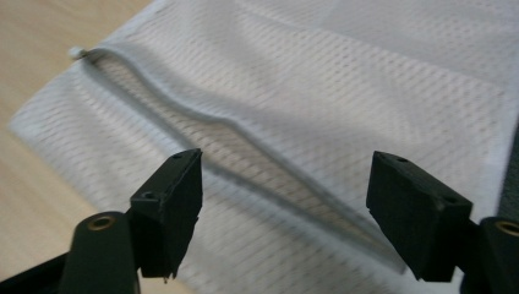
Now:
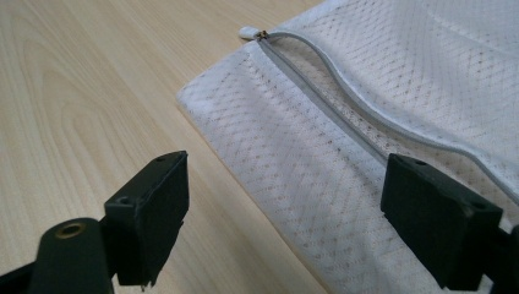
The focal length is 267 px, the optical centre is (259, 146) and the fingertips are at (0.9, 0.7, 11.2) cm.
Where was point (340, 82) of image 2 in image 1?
[146, 83]
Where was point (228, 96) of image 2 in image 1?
[52, 117]
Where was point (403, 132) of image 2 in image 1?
[190, 114]
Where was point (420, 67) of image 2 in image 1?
[219, 53]
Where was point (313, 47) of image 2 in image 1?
[122, 57]
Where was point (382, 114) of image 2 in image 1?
[181, 102]
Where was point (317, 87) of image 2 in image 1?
[132, 91]
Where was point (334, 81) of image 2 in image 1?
[143, 83]
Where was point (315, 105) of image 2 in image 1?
[129, 107]
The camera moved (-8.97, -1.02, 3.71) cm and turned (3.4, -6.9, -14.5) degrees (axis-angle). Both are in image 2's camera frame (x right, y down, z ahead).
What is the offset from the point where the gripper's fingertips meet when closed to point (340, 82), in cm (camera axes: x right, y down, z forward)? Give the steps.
Same point in image 1: (146, 83)
Lens distortion: small
With the camera's turn undone = (146, 83) rotated by (-3.4, 6.9, 14.5) degrees = (199, 81)
Shift in x = 199 − 340 = -141 px
Pixels from centre = 199 − 259 = -60 px
Depth = (focal length × move right − pixels from centre × move ahead) ÷ shift = (267 × (-8.97) − (-60) × 3.71) ÷ (-141) = (-2394.99 − (-222.6)) ÷ (-141) = -2172.39 ÷ (-141) = 15.4 cm
Right of the camera = (x − centre x) × depth ÷ focal length = (340 − 259) × 15.4 ÷ 267 = 4.7 cm
Down from the camera = (y − centre y) × depth ÷ focal length = (82 − 146) × 15.4 ÷ 267 = -3.7 cm
From the fingertips = (right, down, depth) − fingertips = (4.7, -3.7, 15.4) − (0.9, 0.7, 11.2) = (3.8, -4.4, 4.2) cm
Between the fingers? no
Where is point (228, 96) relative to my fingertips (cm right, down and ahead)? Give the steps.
Same point in image 1: (52, 117)
Lens distortion: small
With the camera's turn undone = (52, 117) rotated by (-3.4, 6.9, 14.5) degrees = (111, 92)
Shift in x = 111 − 228 = -117 px
Pixels from centre = 111 − 259 = -148 px
Depth = (focal length × move right − pixels from centre × move ahead) ÷ shift = (267 × (-8.97) − (-148) × 3.71) ÷ (-117) = (-2394.99 − (-549.08)) ÷ (-117) = -1845.91 ÷ (-117) = 15.8 cm
Right of the camera = (x − centre x) × depth ÷ focal length = (228 − 259) × 15.8 ÷ 267 = -1.8 cm
Down from the camera = (y − centre y) × depth ÷ focal length = (96 − 146) × 15.8 ÷ 267 = -3.0 cm
From the fingertips = (right, down, depth) − fingertips = (-1.8, -3.0, 15.8) − (0.9, 0.7, 11.2) = (-2.7, -3.7, 4.6) cm
Between the fingers? no
